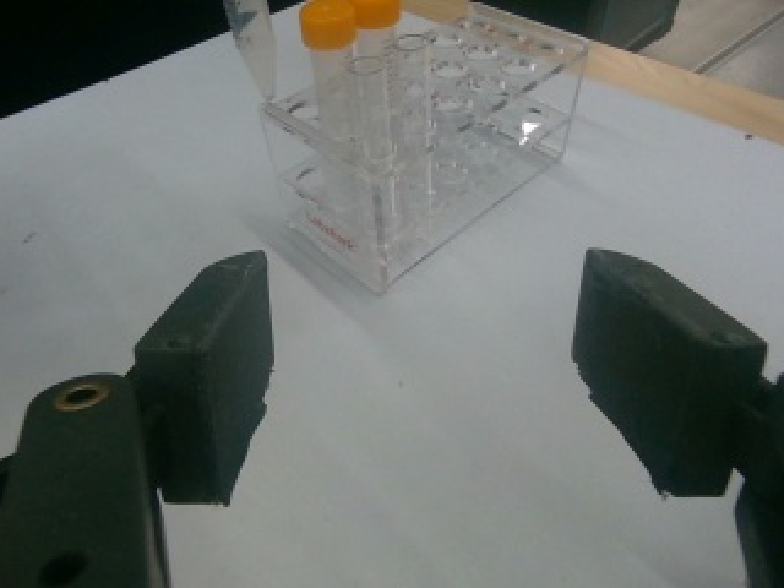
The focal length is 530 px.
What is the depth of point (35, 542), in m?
0.049
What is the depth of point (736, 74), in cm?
176.1
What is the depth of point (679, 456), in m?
0.075
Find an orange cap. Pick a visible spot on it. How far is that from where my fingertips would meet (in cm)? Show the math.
Where the fingertips would meet: at (428, 324), depth ≈ 11.2 cm
Orange cap: at (339, 25), depth ≈ 19.3 cm
Ahead = object depth - fingertip depth = 19.3 - 11.2 = 8.1 cm
Right of the fingertips ≈ -2.6 cm
Down from the fingertips ≈ -10.4 cm
Distance = √(ahead² + right² + down²) = √(8.1² + (-2.6)² + (-10.4)²) = 13.4 cm
